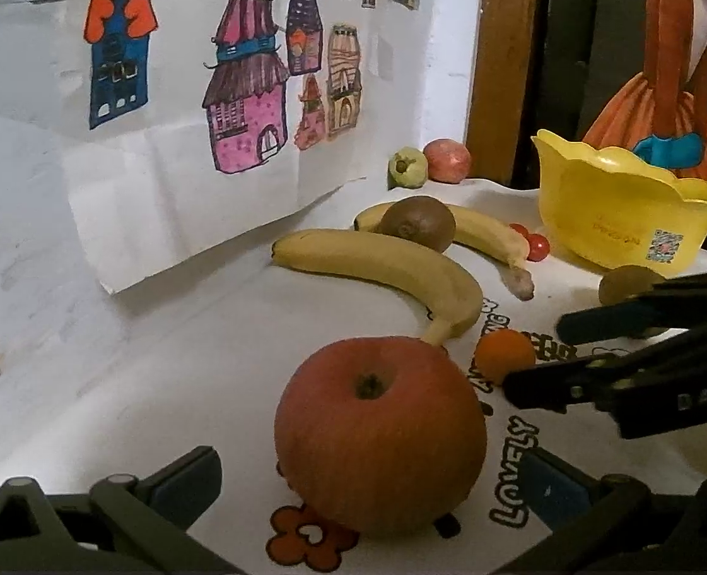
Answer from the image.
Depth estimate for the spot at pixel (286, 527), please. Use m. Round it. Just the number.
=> 0.14
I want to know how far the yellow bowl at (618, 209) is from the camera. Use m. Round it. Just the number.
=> 0.33
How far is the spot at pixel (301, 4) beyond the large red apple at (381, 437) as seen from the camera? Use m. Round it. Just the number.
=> 0.16
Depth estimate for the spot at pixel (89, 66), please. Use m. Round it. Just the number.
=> 0.16
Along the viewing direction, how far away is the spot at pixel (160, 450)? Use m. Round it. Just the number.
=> 0.17
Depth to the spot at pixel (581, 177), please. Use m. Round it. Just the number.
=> 0.34
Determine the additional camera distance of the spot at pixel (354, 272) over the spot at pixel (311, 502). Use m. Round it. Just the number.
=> 0.18
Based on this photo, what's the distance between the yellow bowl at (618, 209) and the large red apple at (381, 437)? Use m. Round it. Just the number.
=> 0.31
